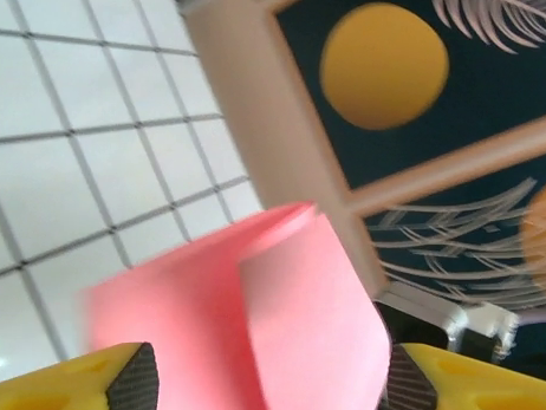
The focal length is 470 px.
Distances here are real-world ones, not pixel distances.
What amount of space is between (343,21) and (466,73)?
0.634ft

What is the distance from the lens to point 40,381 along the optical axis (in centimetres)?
7.3

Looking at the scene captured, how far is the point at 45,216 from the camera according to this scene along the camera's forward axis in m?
0.386

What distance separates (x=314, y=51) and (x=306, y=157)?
0.543ft

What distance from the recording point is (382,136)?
0.706 metres

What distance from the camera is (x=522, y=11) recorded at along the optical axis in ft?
1.982

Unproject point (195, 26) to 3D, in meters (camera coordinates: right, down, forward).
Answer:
(-0.131, -0.302, 0.780)

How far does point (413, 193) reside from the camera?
0.706 meters

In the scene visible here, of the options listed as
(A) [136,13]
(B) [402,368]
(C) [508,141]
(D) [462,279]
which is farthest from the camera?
(D) [462,279]

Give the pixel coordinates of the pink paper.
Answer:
(245, 357)

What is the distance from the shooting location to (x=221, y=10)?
29.85 inches

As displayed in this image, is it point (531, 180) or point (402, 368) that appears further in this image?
point (531, 180)

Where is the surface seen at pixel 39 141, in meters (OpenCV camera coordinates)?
(-0.205, -0.056, 0.404)

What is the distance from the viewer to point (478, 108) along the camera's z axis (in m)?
0.647

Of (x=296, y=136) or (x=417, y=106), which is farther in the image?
(x=296, y=136)

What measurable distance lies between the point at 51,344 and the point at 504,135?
0.600 m

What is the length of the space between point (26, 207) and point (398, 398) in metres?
0.364

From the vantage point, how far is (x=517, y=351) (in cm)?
67.0
